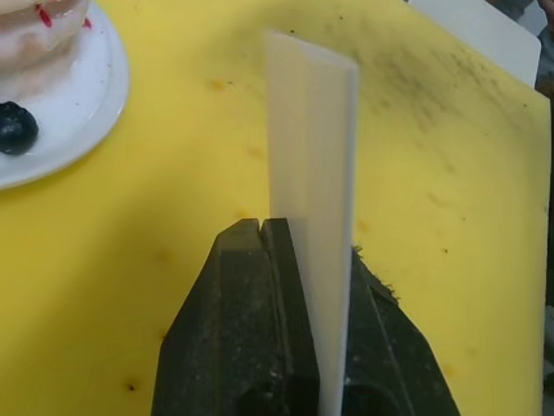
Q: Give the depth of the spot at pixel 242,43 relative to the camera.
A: 233 mm
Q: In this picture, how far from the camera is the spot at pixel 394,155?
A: 236 mm
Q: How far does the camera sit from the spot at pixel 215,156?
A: 177 mm
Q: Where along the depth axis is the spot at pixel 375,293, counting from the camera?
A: 72 mm
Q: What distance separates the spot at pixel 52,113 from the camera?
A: 136 mm
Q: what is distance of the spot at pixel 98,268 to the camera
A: 128 mm
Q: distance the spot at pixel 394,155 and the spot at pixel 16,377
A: 181 mm
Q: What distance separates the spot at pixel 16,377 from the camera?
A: 102 mm
